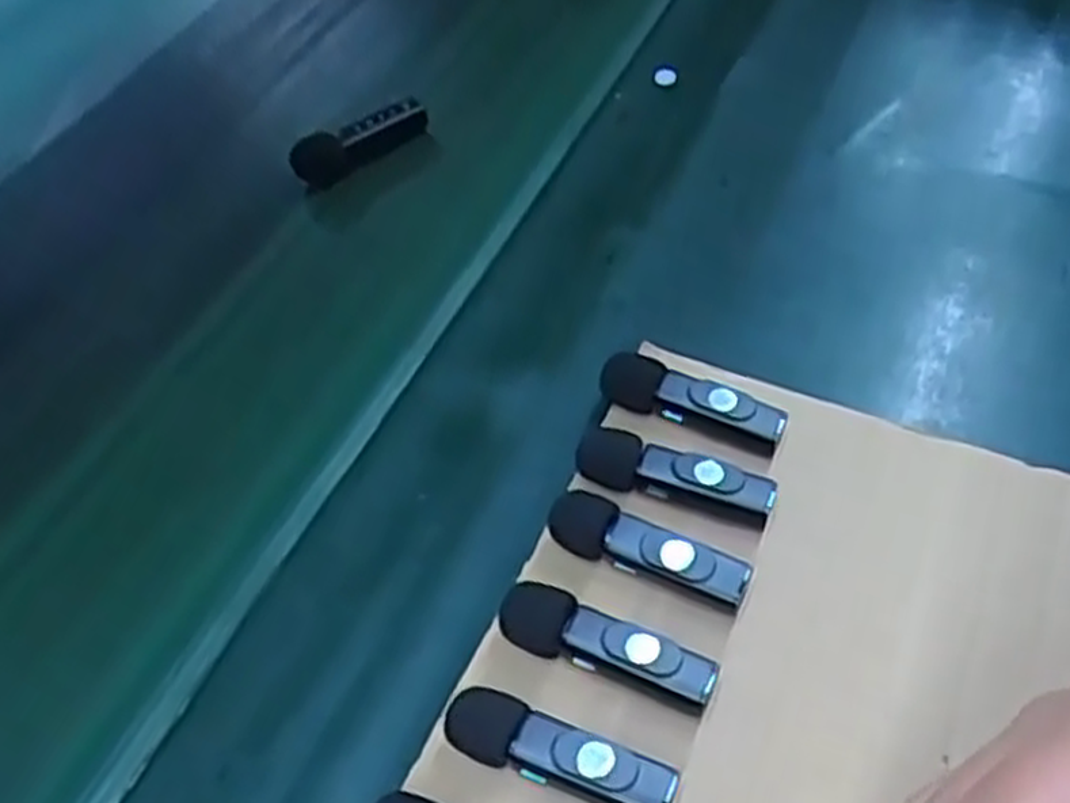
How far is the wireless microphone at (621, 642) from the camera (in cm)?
30.8
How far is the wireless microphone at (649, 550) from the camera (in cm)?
32.8
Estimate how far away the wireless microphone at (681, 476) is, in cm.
34.6
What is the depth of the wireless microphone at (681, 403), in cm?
36.5
